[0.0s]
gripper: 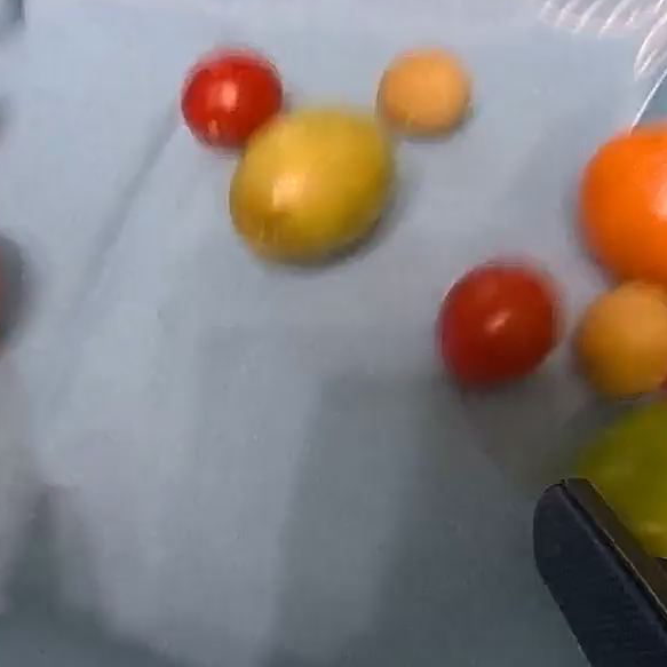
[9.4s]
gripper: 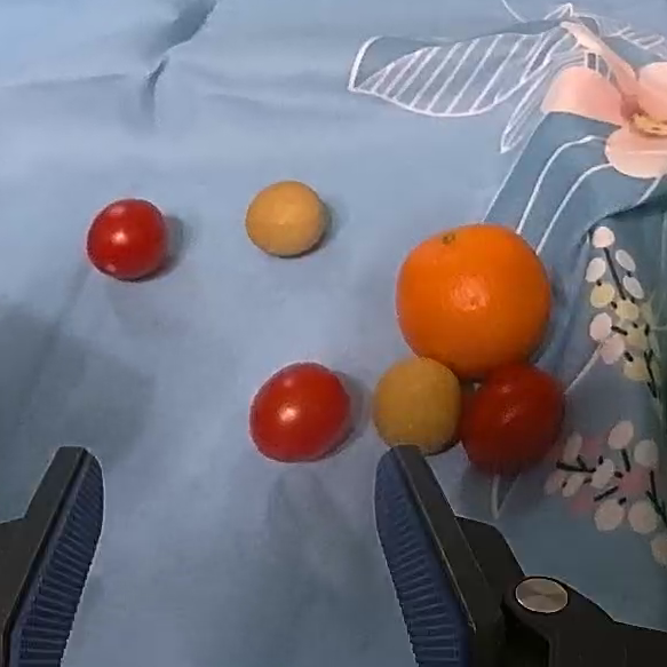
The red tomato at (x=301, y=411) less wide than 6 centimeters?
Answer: yes
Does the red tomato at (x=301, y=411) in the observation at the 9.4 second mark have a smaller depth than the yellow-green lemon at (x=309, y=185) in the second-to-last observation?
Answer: no
